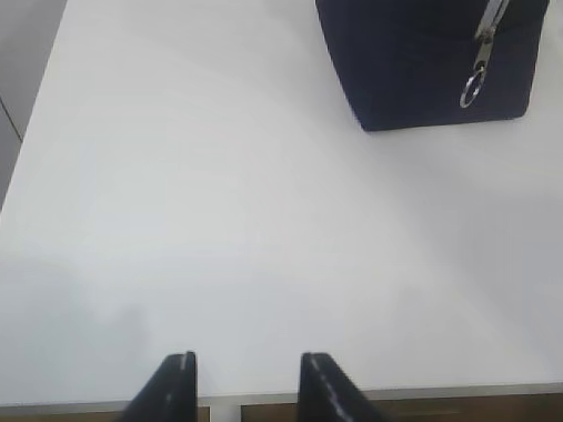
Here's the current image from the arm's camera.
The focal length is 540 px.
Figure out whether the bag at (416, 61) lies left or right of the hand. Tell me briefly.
Right for the bag.
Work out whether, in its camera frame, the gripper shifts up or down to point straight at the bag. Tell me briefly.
Move the hand up.
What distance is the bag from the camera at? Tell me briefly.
Looks like 39.4 cm.
